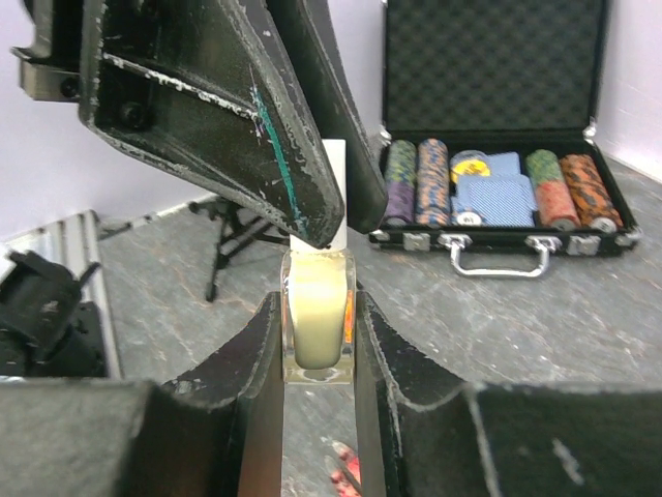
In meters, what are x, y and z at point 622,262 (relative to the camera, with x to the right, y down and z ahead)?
(0.328, 0.016, 0.503)

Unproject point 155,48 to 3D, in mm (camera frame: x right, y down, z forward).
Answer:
(-50, -57, 127)

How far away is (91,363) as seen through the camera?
449 millimetres

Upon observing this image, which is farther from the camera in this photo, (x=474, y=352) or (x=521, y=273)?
(x=521, y=273)

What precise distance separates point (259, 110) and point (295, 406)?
0.36 meters

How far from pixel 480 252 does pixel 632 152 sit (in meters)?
0.31

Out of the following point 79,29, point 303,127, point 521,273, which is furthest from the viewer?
point 521,273

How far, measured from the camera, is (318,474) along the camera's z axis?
1.217ft

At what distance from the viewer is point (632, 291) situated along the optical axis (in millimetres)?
472

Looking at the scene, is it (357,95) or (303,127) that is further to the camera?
(357,95)

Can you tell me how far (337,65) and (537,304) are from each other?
0.42m

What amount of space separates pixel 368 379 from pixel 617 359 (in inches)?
16.70

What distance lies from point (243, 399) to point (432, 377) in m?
0.03

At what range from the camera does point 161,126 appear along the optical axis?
0.13m

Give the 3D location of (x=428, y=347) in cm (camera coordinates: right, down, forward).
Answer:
(9.8, 9.9, 44.9)

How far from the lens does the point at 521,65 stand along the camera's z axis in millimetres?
627

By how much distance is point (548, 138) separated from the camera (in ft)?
2.08

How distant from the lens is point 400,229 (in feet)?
1.73

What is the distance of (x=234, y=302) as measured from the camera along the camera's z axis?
52.1cm

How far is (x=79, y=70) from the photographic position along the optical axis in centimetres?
13.3

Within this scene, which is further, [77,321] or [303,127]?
[77,321]

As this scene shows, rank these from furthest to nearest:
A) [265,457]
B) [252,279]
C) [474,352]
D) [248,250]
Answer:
[248,250] → [252,279] → [474,352] → [265,457]

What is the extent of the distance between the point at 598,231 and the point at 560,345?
0.465 ft
